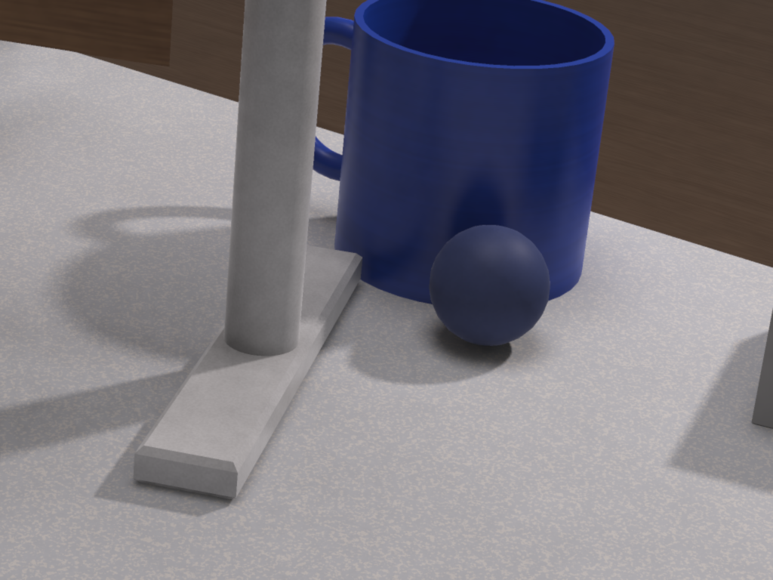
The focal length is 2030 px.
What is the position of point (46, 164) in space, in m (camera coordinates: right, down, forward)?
(-0.132, -0.049, 0.787)

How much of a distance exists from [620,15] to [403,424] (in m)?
3.527

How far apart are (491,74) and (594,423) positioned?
12.1 centimetres

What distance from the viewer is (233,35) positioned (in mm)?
3717

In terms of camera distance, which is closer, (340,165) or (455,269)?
(455,269)

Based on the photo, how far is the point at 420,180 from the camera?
68.5cm

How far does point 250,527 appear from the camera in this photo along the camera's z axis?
557 millimetres

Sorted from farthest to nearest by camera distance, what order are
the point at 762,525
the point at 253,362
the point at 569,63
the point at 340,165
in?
the point at 340,165
the point at 569,63
the point at 253,362
the point at 762,525

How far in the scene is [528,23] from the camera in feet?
2.441

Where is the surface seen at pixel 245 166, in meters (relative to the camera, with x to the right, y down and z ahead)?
(-0.042, -0.037, 0.604)

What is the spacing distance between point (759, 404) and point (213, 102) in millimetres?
322

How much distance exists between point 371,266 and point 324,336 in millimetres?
56

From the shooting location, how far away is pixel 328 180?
0.798 metres

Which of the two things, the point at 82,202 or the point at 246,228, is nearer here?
the point at 246,228

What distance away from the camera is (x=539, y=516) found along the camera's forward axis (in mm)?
576

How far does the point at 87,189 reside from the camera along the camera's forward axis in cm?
76.7

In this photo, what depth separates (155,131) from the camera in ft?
2.723

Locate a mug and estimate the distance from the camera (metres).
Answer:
(466, 132), 0.674 metres
